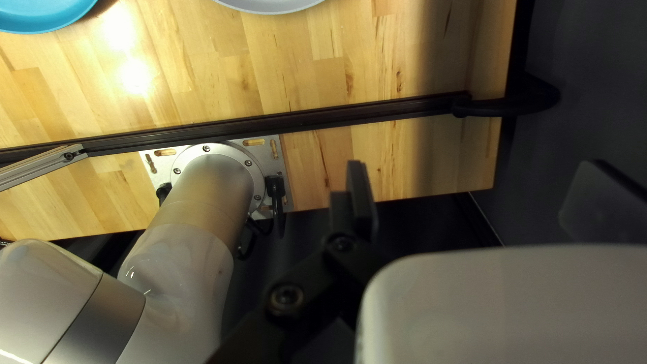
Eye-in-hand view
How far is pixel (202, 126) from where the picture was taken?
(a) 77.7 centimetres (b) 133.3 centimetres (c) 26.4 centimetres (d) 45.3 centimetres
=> (d) 45.3 centimetres
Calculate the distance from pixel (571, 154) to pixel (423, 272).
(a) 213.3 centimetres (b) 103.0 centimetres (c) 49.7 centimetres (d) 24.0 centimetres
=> (c) 49.7 centimetres
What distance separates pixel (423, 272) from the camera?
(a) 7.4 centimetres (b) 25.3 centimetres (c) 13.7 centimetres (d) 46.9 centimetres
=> (a) 7.4 centimetres
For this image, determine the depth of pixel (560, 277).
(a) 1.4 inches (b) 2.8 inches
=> (b) 2.8 inches
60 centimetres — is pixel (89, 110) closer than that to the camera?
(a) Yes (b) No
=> (a) Yes
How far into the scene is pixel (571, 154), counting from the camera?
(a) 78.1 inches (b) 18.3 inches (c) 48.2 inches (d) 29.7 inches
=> (b) 18.3 inches
